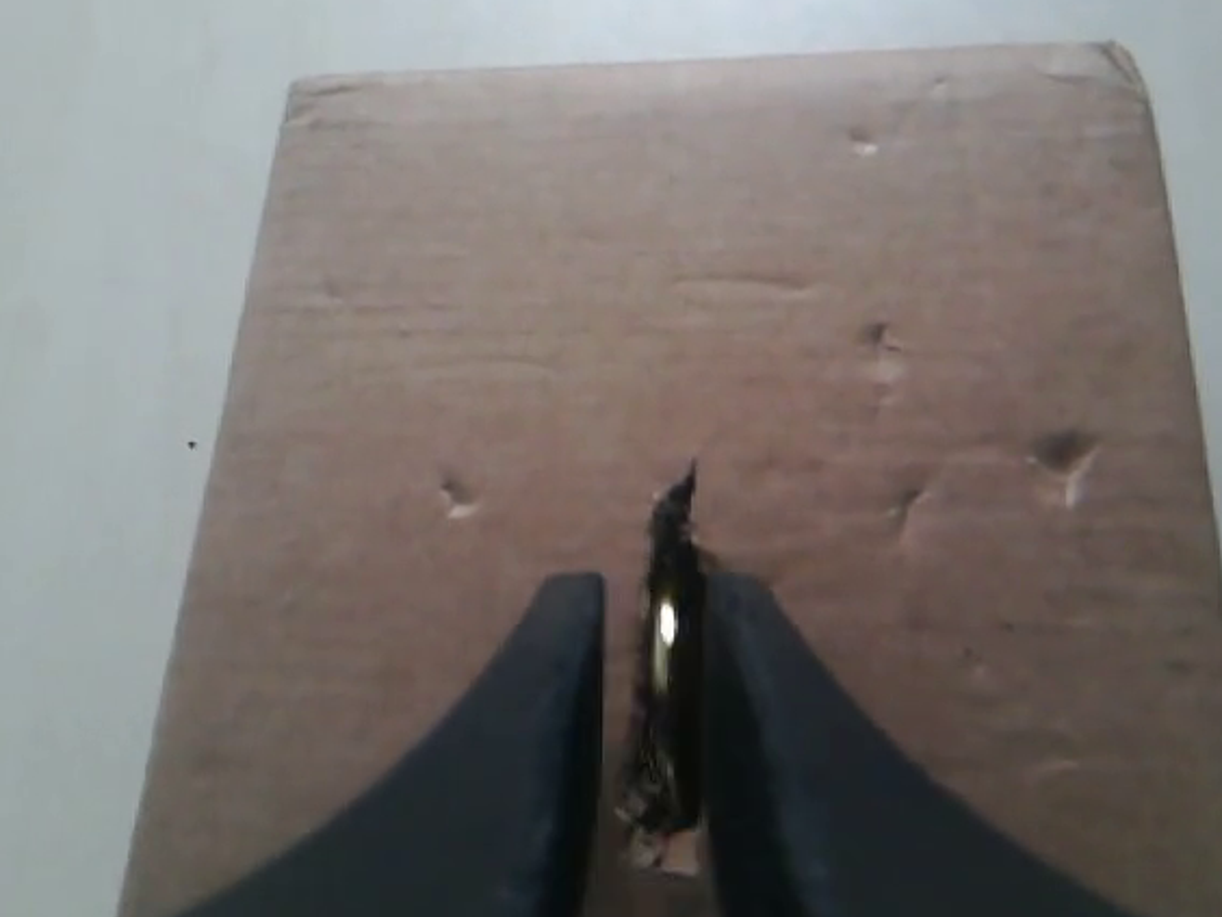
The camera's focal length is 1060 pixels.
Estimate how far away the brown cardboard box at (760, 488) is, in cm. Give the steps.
Physical span ≈ 13.0 cm
Edges: (208, 484), (1206, 492)
Span in pixels = sqrt((1206 - 208)^2 + (492 - 484)^2) = 998 px
Depth = focal length * physical span / span in pixels = 1060 * 13.0 / 998 = 13.8 cm
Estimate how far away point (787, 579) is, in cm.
13.3
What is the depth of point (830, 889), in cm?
6.3
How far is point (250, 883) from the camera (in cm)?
6.2
